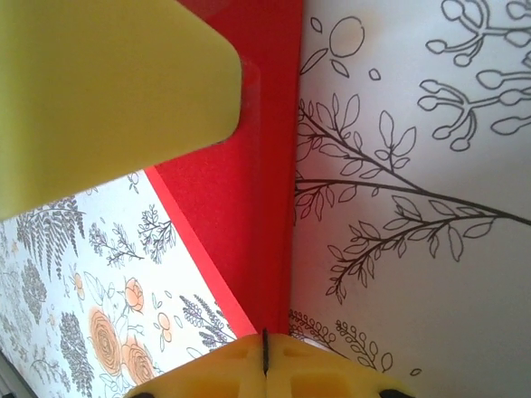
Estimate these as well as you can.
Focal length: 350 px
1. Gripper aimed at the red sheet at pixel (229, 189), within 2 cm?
No
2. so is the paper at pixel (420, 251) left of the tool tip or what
No
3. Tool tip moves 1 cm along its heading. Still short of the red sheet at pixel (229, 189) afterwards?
Yes
